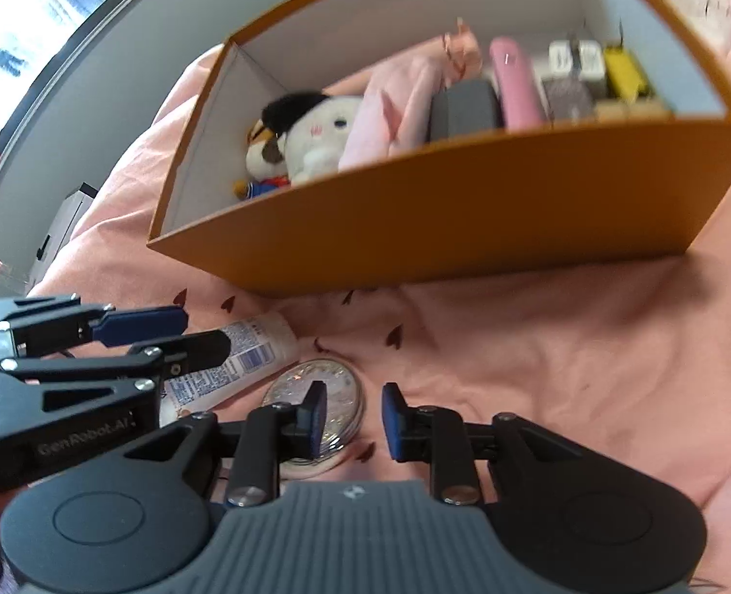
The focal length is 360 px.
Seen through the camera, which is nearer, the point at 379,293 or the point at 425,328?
the point at 425,328

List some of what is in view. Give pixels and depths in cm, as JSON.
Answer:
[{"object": "round silvery tin", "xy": [341, 397], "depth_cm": 20.6}, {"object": "orange box", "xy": [458, 206], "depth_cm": 13.7}, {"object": "pink bedding", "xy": [555, 366], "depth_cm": 16.3}, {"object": "white tube", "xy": [245, 361], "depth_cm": 22.1}]

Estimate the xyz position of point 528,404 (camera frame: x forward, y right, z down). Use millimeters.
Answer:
(161, 81, 53)

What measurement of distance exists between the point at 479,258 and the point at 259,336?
0.149m

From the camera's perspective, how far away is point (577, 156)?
0.098 m

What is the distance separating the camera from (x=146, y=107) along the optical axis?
1.081 meters

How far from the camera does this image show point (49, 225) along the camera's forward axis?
36.97 inches

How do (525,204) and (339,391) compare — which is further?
(339,391)

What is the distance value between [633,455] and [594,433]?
2.4 centimetres

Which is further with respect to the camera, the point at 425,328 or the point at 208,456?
the point at 425,328

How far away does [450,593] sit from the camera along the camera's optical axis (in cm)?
3.4

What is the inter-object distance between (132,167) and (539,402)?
33.9 cm

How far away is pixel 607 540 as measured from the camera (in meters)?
0.039

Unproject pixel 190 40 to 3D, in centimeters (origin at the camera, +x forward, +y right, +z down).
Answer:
(108.8, -71.1, -106.8)

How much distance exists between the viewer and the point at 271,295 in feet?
0.858

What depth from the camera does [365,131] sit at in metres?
0.154

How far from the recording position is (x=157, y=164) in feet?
0.808
